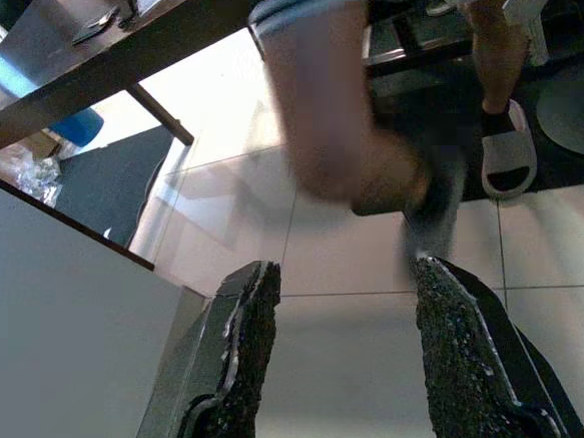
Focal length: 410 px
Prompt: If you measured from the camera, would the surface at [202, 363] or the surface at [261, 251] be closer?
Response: The surface at [202, 363].

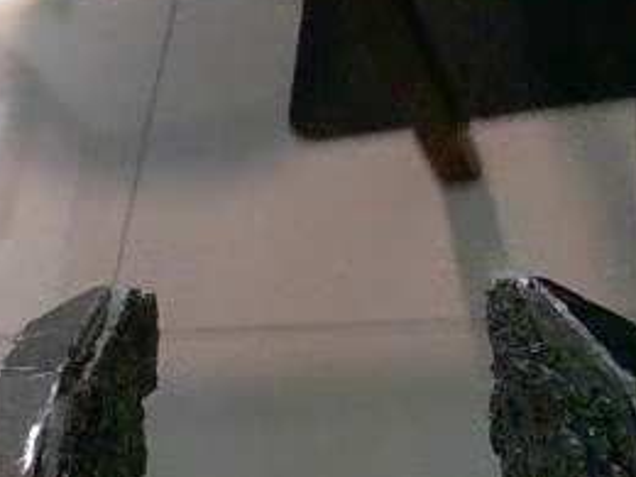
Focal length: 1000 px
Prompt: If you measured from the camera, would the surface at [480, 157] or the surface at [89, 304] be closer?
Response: The surface at [89, 304].

